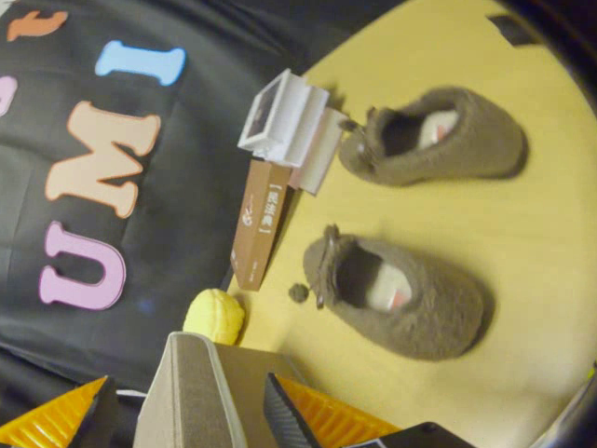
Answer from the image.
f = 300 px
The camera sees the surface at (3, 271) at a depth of 64.5 cm.
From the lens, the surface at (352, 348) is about 29.7 cm away.
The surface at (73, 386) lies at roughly 66.6 cm from the camera.
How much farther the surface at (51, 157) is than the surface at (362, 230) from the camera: 32.9 cm.
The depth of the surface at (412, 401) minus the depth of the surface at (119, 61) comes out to -55.7 cm.
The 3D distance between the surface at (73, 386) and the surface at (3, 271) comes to 53.1 cm.
